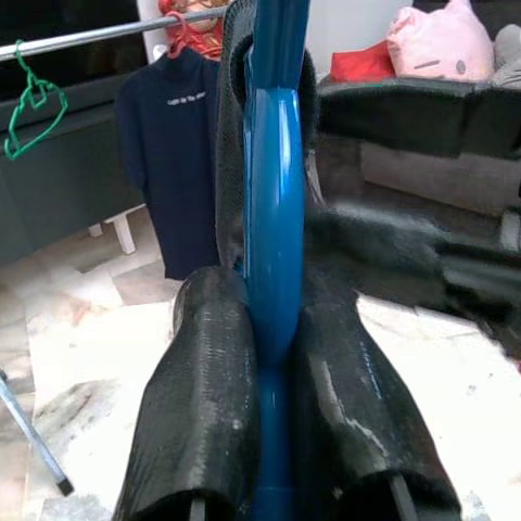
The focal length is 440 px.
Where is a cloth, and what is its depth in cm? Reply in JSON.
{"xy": [444, 43], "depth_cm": 126.3}
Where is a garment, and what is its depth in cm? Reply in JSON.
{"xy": [166, 102], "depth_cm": 103.8}
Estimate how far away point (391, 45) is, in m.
1.302
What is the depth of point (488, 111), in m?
0.141
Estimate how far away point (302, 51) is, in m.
0.077
